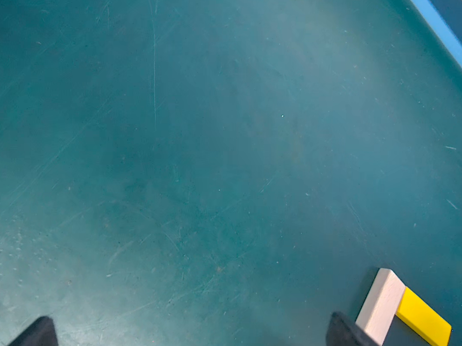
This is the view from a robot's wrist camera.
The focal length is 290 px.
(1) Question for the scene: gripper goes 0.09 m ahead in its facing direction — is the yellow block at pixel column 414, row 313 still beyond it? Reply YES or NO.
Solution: YES.
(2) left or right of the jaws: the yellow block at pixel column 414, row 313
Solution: right
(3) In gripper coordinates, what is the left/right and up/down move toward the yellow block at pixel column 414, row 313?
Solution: 0.245 m right and 0.211 m down.
